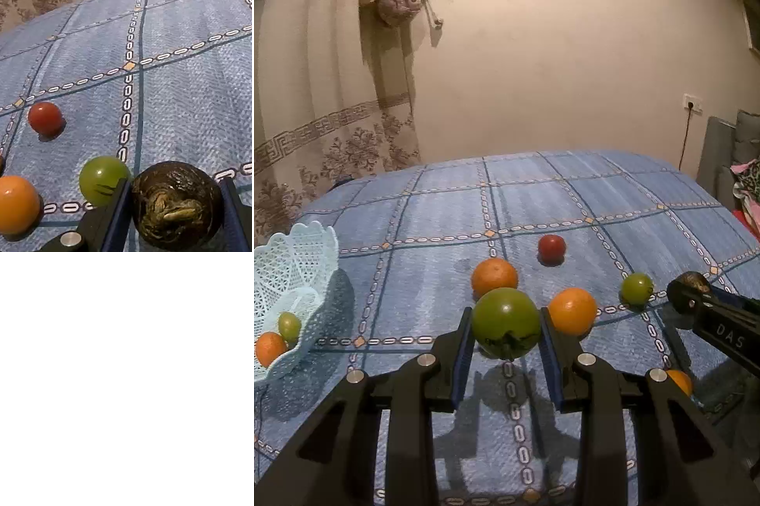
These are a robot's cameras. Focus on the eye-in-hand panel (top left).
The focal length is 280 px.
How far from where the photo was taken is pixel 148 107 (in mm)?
202

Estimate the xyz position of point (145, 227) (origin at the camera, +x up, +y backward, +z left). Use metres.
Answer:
(-0.039, -0.103, -0.006)

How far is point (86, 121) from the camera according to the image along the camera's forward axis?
0.221 meters

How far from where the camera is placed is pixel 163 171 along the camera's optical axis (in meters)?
0.109

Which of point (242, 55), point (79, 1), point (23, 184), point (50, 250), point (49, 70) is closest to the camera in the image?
point (50, 250)

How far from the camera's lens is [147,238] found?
10.4 centimetres

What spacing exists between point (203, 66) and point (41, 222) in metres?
0.162

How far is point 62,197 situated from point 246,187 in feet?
0.373

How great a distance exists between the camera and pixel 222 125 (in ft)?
0.530

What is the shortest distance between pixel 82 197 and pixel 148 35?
0.175 meters

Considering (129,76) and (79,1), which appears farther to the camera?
(79,1)

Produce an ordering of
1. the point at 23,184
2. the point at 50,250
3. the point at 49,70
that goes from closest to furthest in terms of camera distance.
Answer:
1. the point at 50,250
2. the point at 23,184
3. the point at 49,70

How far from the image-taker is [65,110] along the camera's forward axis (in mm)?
242

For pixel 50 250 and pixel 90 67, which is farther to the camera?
pixel 90 67

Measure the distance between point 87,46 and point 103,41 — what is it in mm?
21

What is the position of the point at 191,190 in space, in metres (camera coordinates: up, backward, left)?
(-0.024, -0.100, -0.024)

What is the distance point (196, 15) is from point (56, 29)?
22.0cm

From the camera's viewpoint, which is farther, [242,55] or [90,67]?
[90,67]

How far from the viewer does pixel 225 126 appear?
159 mm

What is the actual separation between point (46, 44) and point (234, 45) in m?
0.256

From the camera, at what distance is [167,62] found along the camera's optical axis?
0.231 meters

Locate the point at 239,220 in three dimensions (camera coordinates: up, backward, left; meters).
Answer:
(-0.030, -0.080, -0.035)

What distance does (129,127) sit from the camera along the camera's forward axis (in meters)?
0.197
